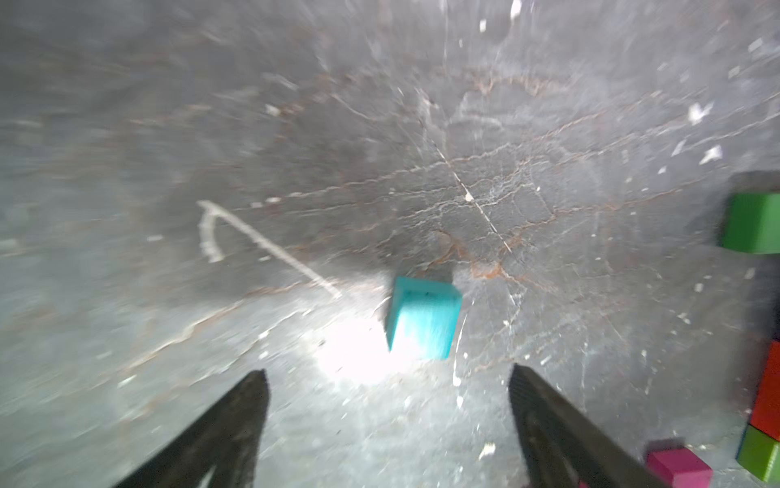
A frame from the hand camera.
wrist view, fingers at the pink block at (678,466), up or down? down
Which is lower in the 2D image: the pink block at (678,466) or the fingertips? The pink block at (678,466)
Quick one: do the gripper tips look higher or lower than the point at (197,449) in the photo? Higher
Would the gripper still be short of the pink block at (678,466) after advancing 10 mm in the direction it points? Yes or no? Yes
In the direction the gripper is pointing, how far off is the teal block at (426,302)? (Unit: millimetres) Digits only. 34
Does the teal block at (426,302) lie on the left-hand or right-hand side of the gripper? right
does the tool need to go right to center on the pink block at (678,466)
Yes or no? Yes
